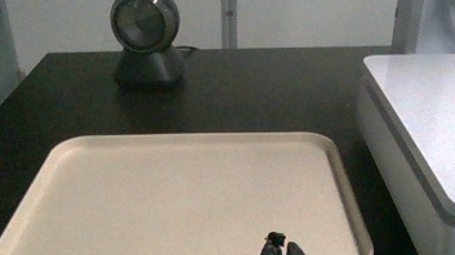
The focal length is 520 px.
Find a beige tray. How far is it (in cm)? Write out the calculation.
Position in the image: (161, 207)
Edges: (17, 210), (356, 206)
Apparent size = √((356 − 17)² + (210 − 206)²) = 339 px
Physical size ≈ 30.2 cm
Distance = focal length × physical size / apparent size = 520 × 30.2 / 339 = 46.3 cm
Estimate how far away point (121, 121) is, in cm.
63.3
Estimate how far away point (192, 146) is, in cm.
57.3
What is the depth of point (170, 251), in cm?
42.5
